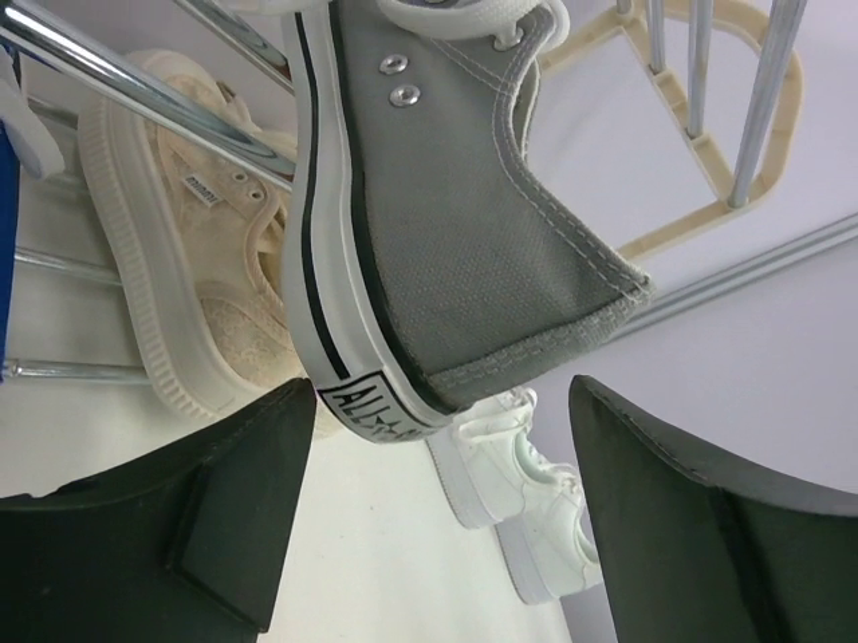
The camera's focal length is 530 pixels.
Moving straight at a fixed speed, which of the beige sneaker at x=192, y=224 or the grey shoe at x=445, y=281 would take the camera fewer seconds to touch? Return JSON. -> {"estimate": "the grey shoe"}
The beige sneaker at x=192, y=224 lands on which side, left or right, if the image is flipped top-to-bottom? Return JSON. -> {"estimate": "left"}
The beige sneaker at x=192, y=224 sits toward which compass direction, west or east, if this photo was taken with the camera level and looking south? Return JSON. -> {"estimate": "east"}
